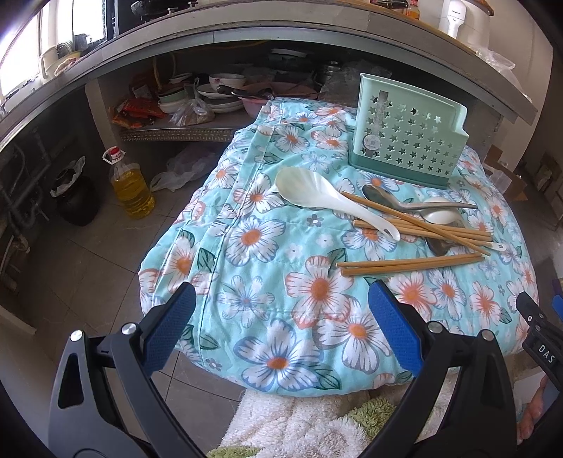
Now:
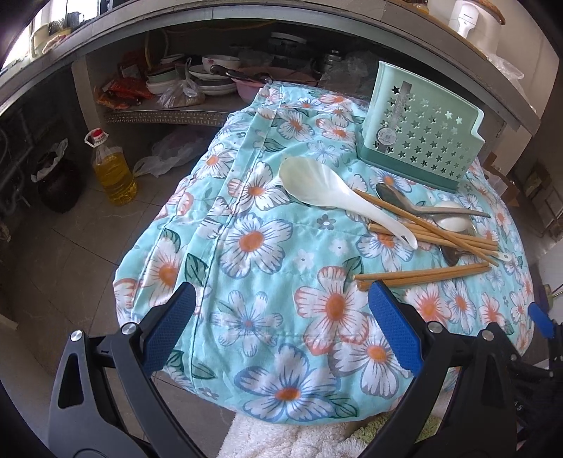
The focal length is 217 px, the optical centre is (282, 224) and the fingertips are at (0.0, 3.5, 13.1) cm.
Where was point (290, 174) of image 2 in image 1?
[284, 182]
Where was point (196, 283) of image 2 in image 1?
[206, 271]
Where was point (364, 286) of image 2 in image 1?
[346, 272]
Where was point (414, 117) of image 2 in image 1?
[394, 122]
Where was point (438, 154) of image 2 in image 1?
[423, 153]
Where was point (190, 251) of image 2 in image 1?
[202, 246]
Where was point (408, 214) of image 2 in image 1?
[393, 211]
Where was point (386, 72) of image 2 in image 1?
[365, 84]
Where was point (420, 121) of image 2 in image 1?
[400, 125]
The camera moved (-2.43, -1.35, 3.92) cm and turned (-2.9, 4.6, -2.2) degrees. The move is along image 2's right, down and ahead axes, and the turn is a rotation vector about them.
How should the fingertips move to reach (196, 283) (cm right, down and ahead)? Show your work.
Same point in image 1: (206, 271)
Lens distortion: too large to triangulate
Depth ≈ 15.0 cm
Right of the camera ≈ -6.5 cm
Down from the camera ≈ 4.5 cm
Offset = (right, down, depth) - fingertips = (-6.5, 4.5, 15.0) - (0.0, 3.5, 13.1) = (-6.5, 1.0, 1.9) cm
Would closing now pinch that exact spot? no
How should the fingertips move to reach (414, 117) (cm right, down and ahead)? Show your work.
Same point in image 1: (394, 122)
Lens distortion: too large to triangulate
Depth ≈ 20.4 cm
Right of the camera ≈ 16.0 cm
Down from the camera ≈ -12.9 cm
Offset = (right, down, depth) - fingertips = (16.0, -12.9, 20.4) - (0.0, 3.5, 13.1) = (16.0, -16.4, 7.3) cm
Would closing now pinch that exact spot? no
